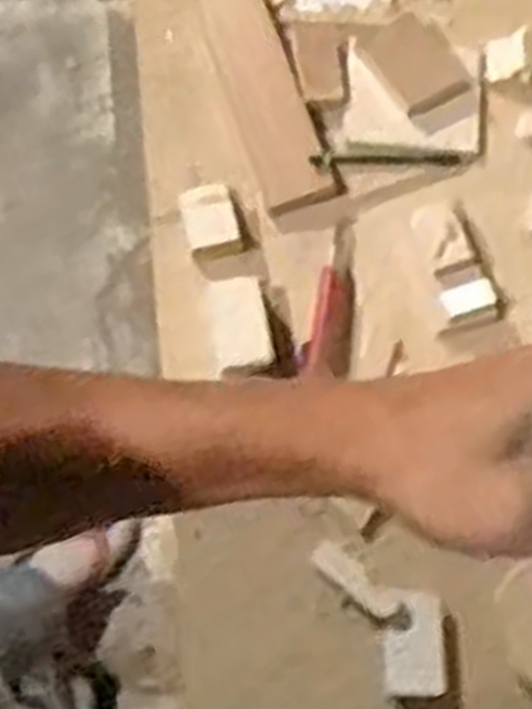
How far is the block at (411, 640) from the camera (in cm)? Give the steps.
Endpoints: (410, 591), (418, 702)
Physical size ≈ 6.7 cm
Size in pixels = √((418 - 410)² + (702 - 591)²) = 111 px
Focal length ≈ 1140 px
Distance from the camera = focal length · physical size / size in pixels = 1140 · 6.7 / 111 = 68.8 cm
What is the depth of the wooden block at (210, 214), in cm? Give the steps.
Endpoints: (210, 183), (210, 253)
Physical size ≈ 4.9 cm
Size in pixels = 253 - 183 = 70 px
Distance from the camera = focal length · physical size / size in pixels = 1140 · 4.9 / 70 = 79.8 cm
